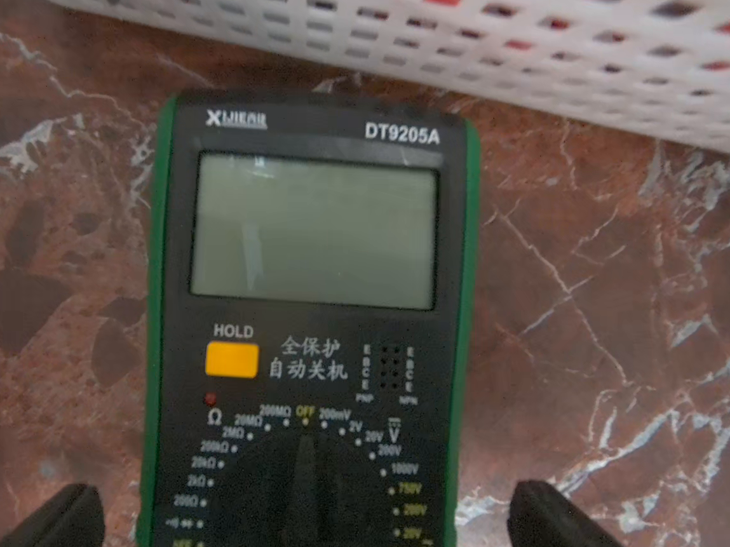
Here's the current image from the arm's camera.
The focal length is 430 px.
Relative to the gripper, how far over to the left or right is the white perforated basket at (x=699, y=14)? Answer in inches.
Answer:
2.3 in right, more or less.
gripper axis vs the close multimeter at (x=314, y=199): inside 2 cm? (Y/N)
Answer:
N
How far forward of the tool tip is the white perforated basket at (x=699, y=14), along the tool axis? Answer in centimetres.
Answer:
1.1 cm more.
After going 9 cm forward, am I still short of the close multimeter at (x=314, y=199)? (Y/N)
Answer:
N
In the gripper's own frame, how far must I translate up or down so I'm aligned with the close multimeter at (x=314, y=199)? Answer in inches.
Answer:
You'd move 2.0 in up.
